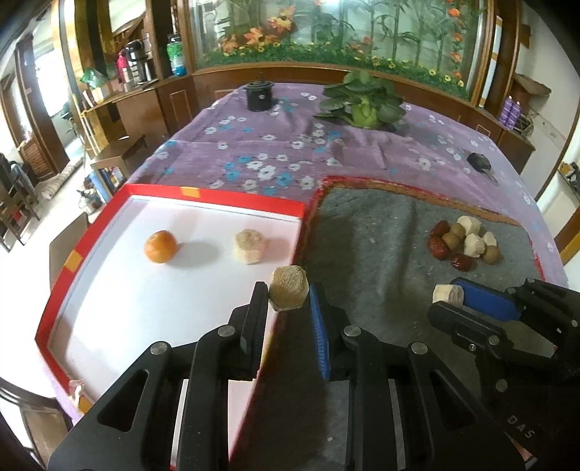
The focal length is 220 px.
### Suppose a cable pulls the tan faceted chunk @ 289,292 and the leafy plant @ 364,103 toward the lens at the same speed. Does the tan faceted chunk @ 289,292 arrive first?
yes

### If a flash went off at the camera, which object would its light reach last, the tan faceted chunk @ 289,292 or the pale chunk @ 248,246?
the pale chunk

